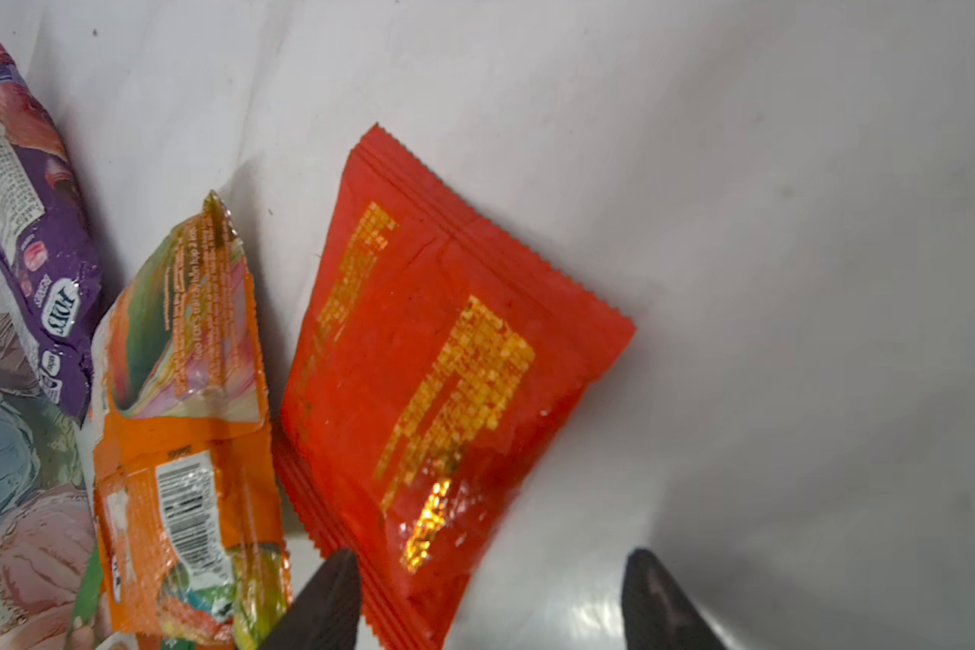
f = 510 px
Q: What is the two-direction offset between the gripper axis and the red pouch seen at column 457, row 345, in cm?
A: 0.5 cm to the left and 2.8 cm up
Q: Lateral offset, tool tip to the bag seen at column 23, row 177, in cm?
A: 22.0 cm to the left
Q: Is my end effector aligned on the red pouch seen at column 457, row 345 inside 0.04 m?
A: Yep
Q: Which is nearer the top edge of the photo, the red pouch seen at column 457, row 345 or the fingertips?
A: The red pouch seen at column 457, row 345
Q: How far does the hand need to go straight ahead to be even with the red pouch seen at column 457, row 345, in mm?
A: 31 mm
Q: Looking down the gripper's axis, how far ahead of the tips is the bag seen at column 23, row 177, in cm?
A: 18.2 cm
